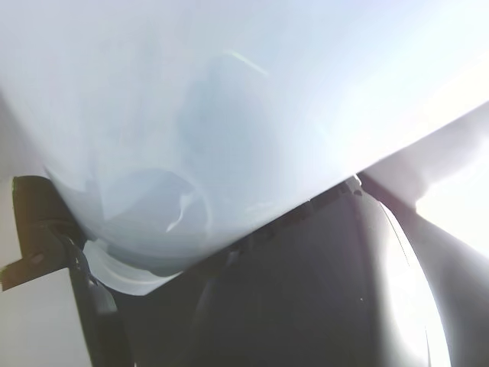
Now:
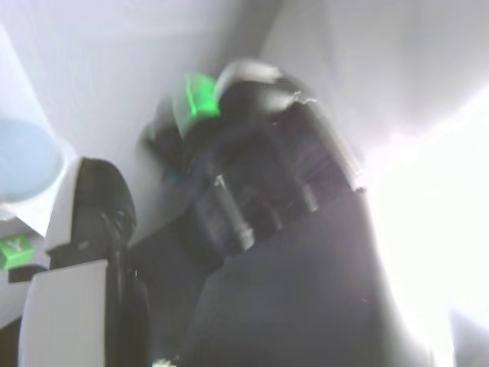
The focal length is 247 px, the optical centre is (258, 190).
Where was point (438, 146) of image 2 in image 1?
out of view
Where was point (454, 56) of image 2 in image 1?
out of view
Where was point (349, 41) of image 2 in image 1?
out of view
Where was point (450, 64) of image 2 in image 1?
out of view
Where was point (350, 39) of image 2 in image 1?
out of view
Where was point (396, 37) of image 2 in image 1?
out of view
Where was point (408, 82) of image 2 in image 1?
out of view
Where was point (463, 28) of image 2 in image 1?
out of view
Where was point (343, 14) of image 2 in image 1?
out of view
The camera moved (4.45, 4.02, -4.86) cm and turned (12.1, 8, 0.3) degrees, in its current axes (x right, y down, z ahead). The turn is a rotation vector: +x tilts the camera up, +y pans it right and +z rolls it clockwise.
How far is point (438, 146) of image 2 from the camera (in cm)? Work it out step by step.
Match in image 1: out of view, so can't triangulate
Depth by eye ≈ 32.1 cm
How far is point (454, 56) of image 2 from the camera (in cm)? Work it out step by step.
Match in image 1: out of view, so can't triangulate
Depth by eye ≈ 26.0 cm
